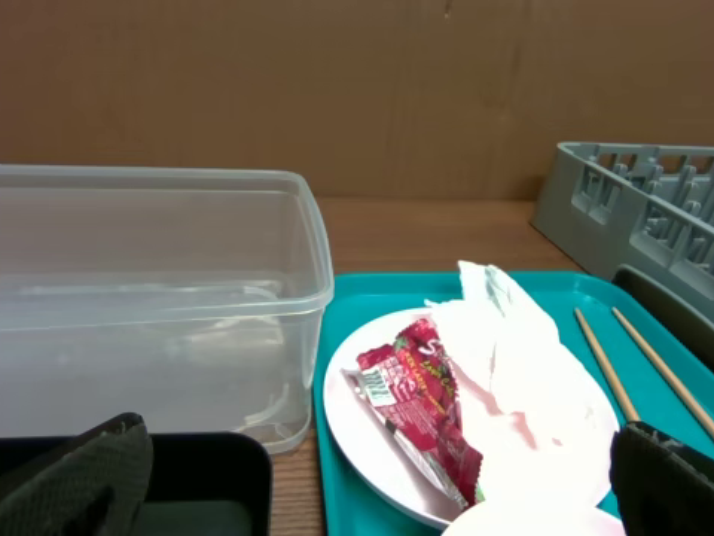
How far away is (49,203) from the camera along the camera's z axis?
0.360 meters

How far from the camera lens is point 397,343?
337 millimetres

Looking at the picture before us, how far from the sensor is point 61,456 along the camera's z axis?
74 mm

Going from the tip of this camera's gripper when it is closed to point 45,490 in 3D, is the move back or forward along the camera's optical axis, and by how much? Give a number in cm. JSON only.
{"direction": "back", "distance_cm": 2.6}

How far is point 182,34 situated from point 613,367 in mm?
514

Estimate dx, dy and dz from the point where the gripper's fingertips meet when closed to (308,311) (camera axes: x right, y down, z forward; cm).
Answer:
(-2.8, -1.3, 14.3)

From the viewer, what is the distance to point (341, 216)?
574 millimetres

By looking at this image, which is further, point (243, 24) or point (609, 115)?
point (609, 115)

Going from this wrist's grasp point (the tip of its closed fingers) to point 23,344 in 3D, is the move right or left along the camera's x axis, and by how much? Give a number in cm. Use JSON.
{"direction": "left", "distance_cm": 14.9}

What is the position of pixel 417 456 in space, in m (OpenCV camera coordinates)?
(0.034, 0.106, 0.269)

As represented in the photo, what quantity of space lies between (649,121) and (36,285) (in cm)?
73.6

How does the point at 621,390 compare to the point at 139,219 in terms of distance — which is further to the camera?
the point at 139,219

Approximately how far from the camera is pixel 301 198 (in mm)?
348

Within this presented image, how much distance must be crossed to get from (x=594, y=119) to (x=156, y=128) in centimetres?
54.8

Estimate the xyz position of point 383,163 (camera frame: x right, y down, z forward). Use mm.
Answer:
(34, -132, 611)

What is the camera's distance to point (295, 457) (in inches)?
11.06

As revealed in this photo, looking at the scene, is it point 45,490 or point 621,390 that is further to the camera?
point 621,390

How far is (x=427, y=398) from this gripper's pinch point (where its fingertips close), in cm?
21.7

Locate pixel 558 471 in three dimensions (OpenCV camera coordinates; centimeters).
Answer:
(11.9, 12.0, 27.6)

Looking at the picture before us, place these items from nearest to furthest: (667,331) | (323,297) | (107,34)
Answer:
1. (323,297)
2. (667,331)
3. (107,34)

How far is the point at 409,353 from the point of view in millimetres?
328

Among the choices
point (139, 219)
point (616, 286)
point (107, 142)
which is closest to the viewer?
point (139, 219)

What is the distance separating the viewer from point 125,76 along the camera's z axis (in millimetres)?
518

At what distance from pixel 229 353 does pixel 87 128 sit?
42.5 cm

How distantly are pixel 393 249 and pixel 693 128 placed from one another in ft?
1.648

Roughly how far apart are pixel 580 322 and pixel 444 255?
15.7 centimetres

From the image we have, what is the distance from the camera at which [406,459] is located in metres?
0.273
